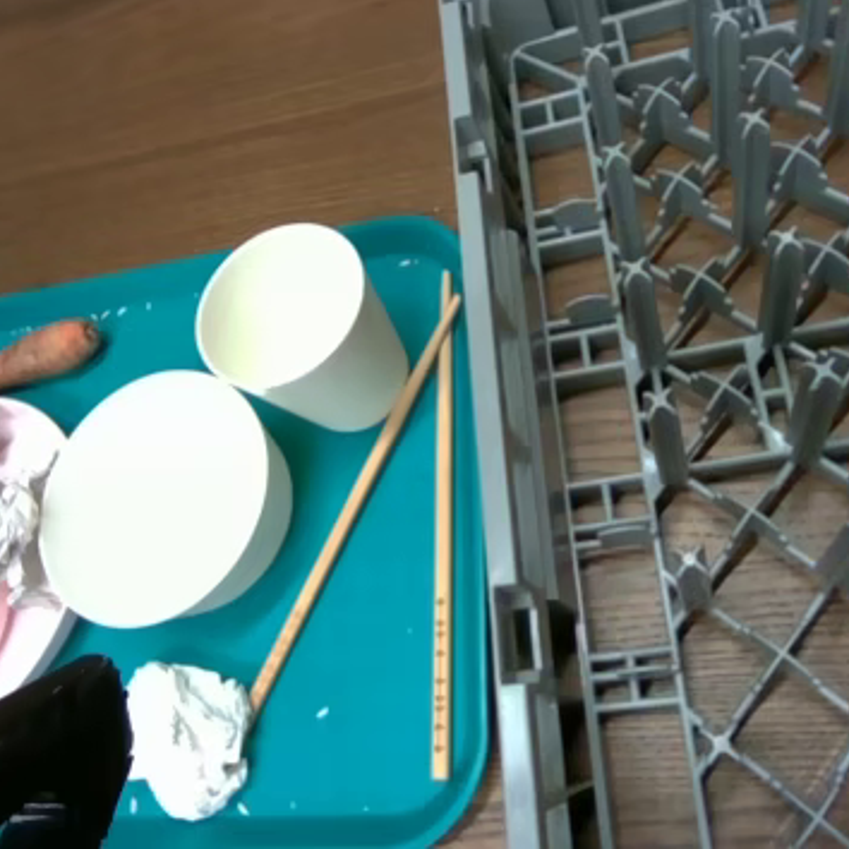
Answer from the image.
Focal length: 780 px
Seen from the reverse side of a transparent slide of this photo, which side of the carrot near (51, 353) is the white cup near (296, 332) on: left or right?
left
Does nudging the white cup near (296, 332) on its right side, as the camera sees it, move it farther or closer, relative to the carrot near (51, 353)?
closer
